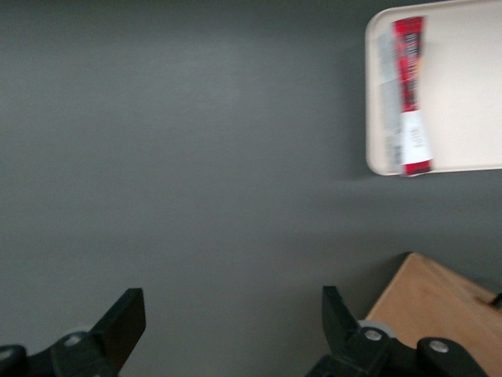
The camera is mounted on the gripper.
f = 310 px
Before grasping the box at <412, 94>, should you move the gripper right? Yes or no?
yes
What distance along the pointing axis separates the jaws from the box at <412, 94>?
Around 27.1 centimetres to go.
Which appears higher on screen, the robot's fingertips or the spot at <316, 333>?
The robot's fingertips are higher in the camera image.
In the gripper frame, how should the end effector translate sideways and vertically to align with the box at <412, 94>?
Go 22.8 centimetres to the right and 14.2 centimetres up.
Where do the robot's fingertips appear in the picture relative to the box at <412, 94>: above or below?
The robot's fingertips appear below the box at <412, 94> in the picture.
